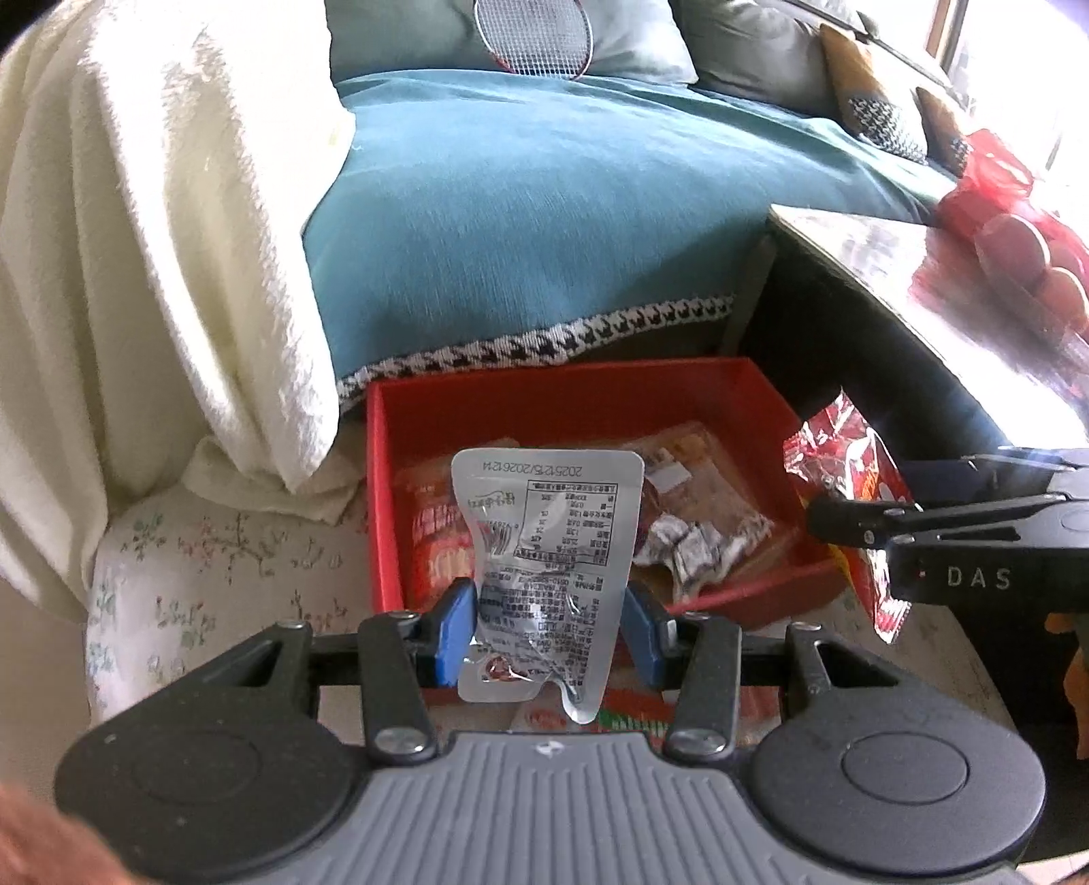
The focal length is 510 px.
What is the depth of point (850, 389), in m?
0.342
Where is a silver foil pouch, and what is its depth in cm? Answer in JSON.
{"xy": [548, 544], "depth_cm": 14.7}
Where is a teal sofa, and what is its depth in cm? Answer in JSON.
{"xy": [544, 225], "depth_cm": 28.3}
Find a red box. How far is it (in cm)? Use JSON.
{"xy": [544, 391], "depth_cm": 33.3}
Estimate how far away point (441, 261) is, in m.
0.265
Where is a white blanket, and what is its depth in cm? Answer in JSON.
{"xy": [157, 238], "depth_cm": 15.3}
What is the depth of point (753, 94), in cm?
81.5
